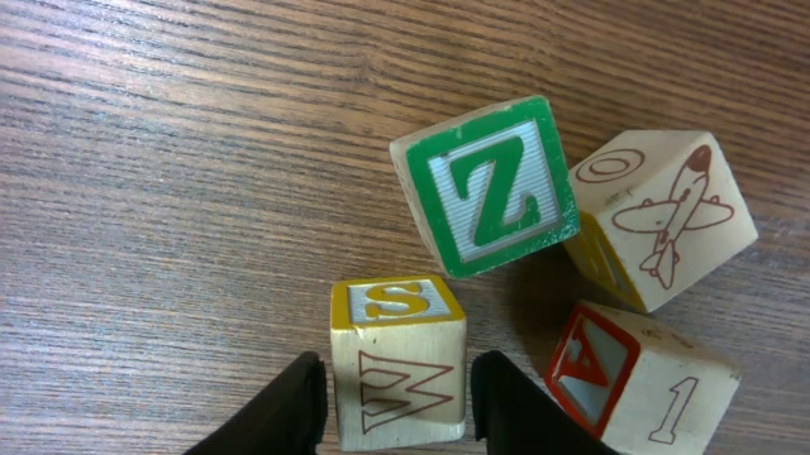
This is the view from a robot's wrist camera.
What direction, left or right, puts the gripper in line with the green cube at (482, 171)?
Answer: right
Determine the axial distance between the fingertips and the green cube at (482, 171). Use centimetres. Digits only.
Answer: 0.7
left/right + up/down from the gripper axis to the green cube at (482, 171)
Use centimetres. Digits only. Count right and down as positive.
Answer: (1.6, -4.7)
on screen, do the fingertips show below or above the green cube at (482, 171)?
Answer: below
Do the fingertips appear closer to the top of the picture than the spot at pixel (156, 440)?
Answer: yes
